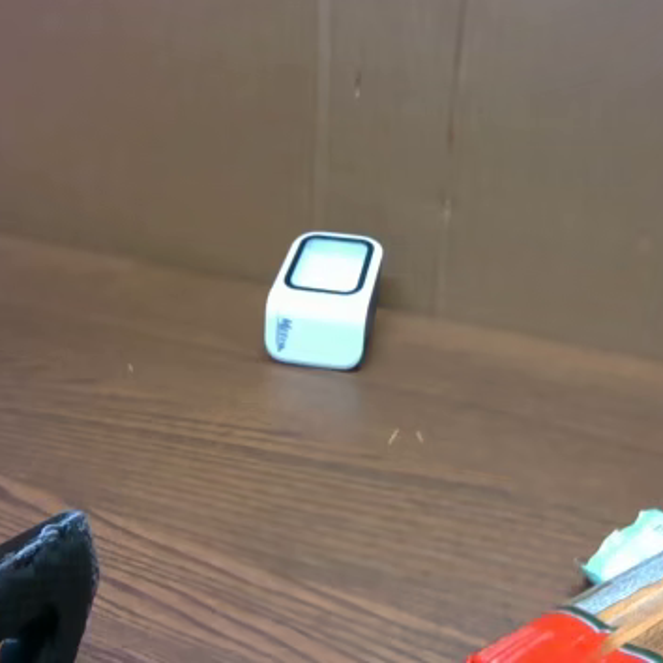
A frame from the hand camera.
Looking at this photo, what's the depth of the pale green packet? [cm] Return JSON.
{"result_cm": 34.6}

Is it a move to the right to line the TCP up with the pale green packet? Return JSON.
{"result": true}

